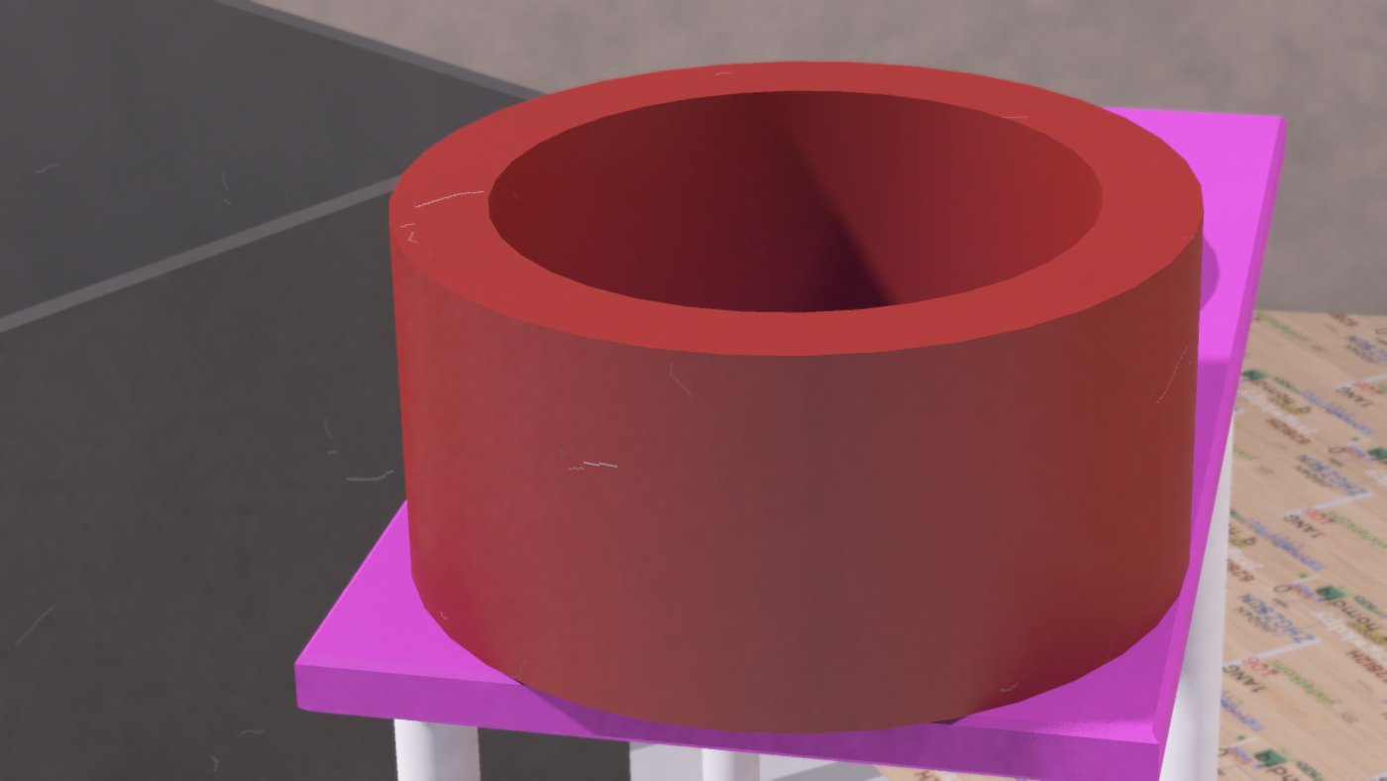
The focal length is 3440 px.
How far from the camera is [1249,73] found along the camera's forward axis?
3129 mm

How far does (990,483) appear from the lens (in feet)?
1.286

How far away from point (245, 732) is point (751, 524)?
0.389 meters

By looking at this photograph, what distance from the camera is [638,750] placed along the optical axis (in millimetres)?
960

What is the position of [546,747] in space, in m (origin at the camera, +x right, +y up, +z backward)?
(-0.036, -0.087, -0.835)

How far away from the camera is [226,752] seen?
757 mm

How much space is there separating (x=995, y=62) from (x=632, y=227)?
273.6 cm

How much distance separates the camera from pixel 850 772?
94.7cm

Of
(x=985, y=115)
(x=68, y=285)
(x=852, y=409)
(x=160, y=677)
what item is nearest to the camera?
(x=852, y=409)

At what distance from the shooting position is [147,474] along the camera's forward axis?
718 millimetres

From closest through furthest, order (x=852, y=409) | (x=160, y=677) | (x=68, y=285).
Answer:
(x=852, y=409)
(x=160, y=677)
(x=68, y=285)

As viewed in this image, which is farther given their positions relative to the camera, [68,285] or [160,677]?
[68,285]

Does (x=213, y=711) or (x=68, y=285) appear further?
(x=68, y=285)

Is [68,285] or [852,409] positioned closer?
[852,409]

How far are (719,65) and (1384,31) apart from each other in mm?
2705

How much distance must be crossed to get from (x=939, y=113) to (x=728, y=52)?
9.089 ft

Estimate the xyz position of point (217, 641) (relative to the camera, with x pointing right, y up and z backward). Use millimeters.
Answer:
(-103, -54, -746)

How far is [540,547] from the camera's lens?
1.320ft

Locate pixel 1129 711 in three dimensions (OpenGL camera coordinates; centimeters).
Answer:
(5.1, -3.8, -40.3)

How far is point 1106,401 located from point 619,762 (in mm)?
472

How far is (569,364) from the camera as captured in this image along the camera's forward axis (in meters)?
0.389

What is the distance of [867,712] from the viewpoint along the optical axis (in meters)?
0.400

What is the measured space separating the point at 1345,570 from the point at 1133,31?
624 mm
